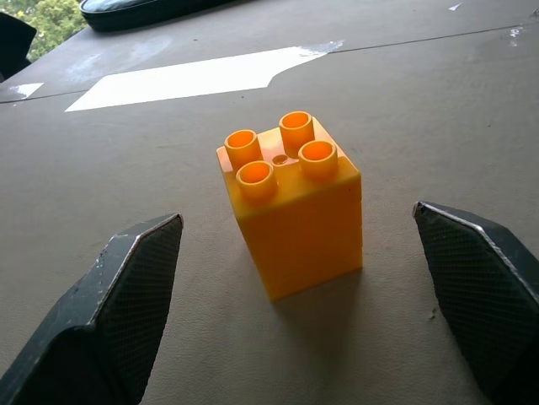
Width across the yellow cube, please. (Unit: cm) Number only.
3.2
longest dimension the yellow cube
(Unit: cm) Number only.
5.0
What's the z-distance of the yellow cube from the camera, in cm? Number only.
8.4
